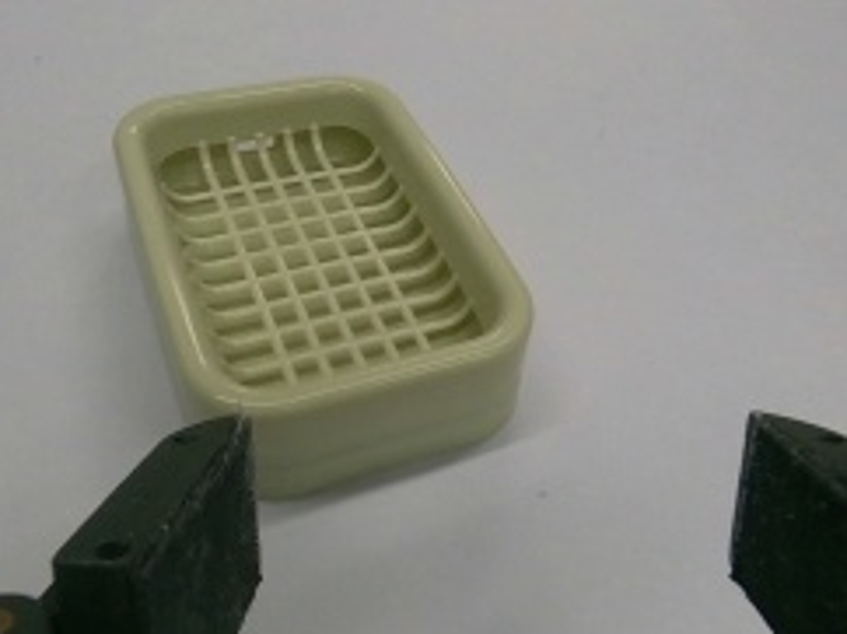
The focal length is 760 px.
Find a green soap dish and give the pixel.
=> (323, 264)
